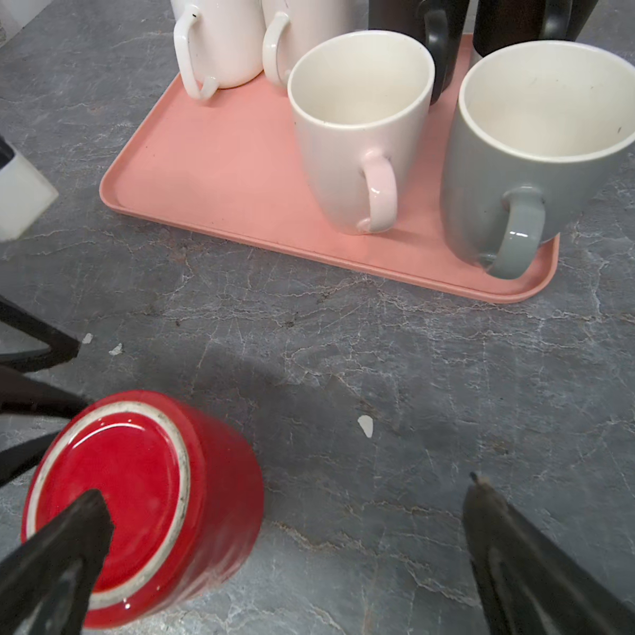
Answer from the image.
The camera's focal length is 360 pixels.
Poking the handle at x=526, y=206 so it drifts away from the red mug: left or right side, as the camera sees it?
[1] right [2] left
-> 2
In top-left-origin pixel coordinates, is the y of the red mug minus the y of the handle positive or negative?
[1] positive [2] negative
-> 1
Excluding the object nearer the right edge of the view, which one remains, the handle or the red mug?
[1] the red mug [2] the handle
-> 1
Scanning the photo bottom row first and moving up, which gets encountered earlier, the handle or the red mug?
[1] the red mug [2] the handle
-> 1
